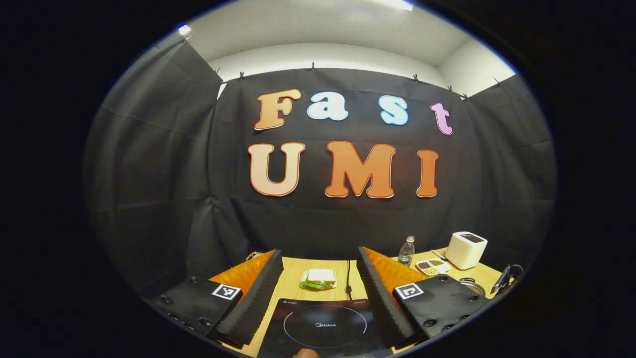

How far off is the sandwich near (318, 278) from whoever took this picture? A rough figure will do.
About 19 inches from the camera.
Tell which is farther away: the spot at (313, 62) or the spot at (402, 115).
My answer is the spot at (313, 62).
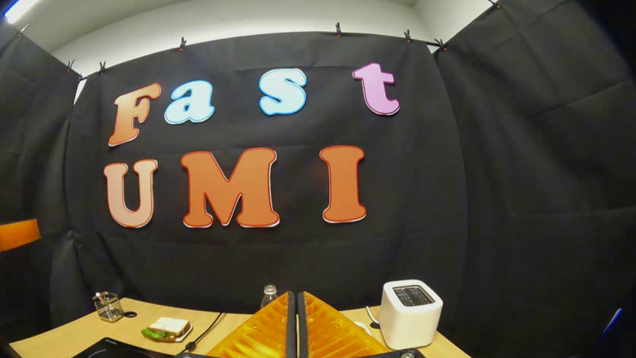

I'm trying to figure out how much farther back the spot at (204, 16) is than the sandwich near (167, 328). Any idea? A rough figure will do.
Roughly 28 inches farther from the camera.
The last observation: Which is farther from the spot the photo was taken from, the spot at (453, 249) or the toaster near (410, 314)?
It's the spot at (453, 249).
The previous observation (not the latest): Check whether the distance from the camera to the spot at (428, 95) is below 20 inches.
No.
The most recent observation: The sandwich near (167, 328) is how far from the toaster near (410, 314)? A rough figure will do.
That's roughly 23 inches.
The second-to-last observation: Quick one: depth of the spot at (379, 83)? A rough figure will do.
Estimated at 29 inches.
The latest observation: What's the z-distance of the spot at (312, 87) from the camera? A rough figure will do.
Approximately 37 inches.
